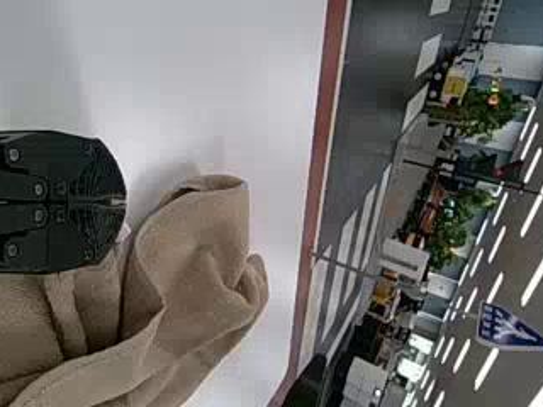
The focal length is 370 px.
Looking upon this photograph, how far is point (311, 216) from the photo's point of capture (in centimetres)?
351.0

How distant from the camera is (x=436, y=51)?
24.577 feet

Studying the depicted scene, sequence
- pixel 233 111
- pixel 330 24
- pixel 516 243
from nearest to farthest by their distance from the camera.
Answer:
pixel 233 111
pixel 330 24
pixel 516 243

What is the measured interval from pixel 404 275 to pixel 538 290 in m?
2.389

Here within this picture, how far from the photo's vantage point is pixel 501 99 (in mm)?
8217

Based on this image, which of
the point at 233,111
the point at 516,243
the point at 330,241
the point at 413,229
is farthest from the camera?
the point at 413,229

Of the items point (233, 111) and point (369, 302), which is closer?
point (233, 111)

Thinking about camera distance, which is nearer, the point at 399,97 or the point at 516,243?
the point at 399,97

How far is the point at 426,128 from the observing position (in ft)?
27.740

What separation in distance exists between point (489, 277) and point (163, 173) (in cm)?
1140.1

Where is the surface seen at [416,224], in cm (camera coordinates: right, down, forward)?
(425.6, 62.6, 1111.8)

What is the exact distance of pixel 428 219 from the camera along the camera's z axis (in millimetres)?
11549

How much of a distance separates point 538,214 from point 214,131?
884.3 centimetres

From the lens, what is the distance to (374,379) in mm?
7853

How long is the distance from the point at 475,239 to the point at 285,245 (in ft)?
49.070

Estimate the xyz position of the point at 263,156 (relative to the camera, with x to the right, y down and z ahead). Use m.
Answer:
(-0.012, -0.067, 0.528)

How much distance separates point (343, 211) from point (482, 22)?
11.841 meters

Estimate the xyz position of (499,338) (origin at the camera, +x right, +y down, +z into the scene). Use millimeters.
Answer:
(1710, 1016, 2859)

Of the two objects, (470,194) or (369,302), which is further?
(470,194)

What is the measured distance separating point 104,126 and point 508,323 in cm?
354.1

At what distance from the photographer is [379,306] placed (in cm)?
910.8

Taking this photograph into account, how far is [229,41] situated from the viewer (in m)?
0.408

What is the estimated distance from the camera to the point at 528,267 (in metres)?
6.958
